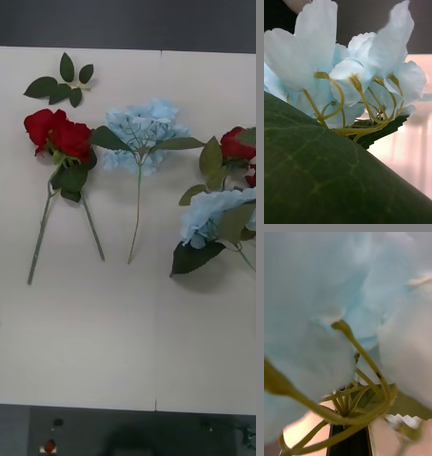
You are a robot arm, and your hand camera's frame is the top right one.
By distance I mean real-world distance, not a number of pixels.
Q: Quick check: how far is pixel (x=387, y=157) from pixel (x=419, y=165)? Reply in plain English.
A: About 2.5 in apart.
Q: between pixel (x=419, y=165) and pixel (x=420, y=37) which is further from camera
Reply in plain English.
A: It's pixel (x=420, y=37).
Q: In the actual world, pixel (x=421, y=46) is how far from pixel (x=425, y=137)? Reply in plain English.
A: The distance is about 10.7 in.
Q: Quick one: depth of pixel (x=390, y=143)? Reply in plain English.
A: About 11.9 in.
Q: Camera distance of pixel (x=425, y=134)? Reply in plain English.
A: Roughly 11.6 in.
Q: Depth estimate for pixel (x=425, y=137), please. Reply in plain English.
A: I'd estimate 11.5 in.
